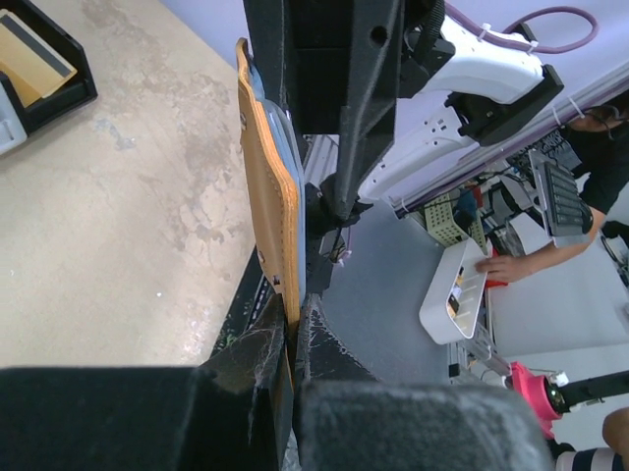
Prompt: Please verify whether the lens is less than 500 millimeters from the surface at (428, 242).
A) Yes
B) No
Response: B

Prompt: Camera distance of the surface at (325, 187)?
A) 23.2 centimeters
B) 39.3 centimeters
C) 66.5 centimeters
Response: C

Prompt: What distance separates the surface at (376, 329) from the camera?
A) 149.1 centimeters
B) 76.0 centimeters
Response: B

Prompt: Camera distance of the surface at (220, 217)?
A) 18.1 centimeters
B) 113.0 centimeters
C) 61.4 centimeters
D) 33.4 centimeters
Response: C

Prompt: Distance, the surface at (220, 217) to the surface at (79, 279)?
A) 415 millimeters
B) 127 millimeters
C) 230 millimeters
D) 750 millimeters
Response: C

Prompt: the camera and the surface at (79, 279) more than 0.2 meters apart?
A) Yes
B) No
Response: A

